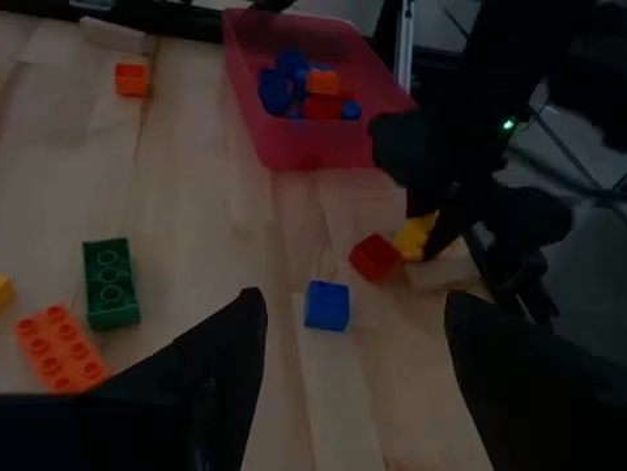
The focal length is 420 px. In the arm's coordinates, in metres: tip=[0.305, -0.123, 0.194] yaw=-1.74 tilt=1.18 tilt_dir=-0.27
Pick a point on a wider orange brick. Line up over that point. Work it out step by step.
Wider orange brick: pixel (65, 361)
Going straight down, the gripper lands: below the picture
Error right in the picture ≈ -0.126 m
Error up in the picture ≈ 0.068 m
Picture right, in the arm's axes = (cos(yaw), sin(yaw)) = (cos(-1.74), sin(-1.74)) = (-0.168, -0.986)
Picture up, in the arm's axes = (-sin(yaw), cos(yaw)) = (0.986, -0.168)
Move = error right * picture right + error up * picture up = -0.126 * (-0.168, -0.986) + 0.068 * (0.986, -0.168) = (0.088, 0.113) m
Goal = tip + move = (0.305, -0.123) + (0.088, 0.113) = (0.393, -0.010) m
Distance to move = sqrt(0.088^2 + 0.113^2) = 0.143 m
Lined up before the move (within 0.02 m)? 0.143 >= 0.02, so no
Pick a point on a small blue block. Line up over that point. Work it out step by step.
Small blue block: pixel (327, 296)
Going straight down, the gripper lands: below the picture
Error right in the picture ≈ 0.034 m
Error up in the picture ≈ 0.144 m
Picture right, in the arm's axes = (cos(yaw), sin(yaw)) = (cos(-1.74), sin(-1.74)) = (-0.168, -0.986)
Picture up, in the arm's axes = (-sin(yaw), cos(yaw)) = (0.986, -0.168)
Move = error right * picture right + error up * picture up = 0.034 * (-0.168, -0.986) + 0.144 * (0.986, -0.168) = (0.136, -0.058) m
Goal = tip + move = (0.305, -0.123) + (0.136, -0.058) = (0.441, -0.181) m
Distance to move = sqrt(0.136^2 + (-0.058)^2) = 0.148 m
Lined up before the move (within 0.02 m)? 0.148 >= 0.02, so no
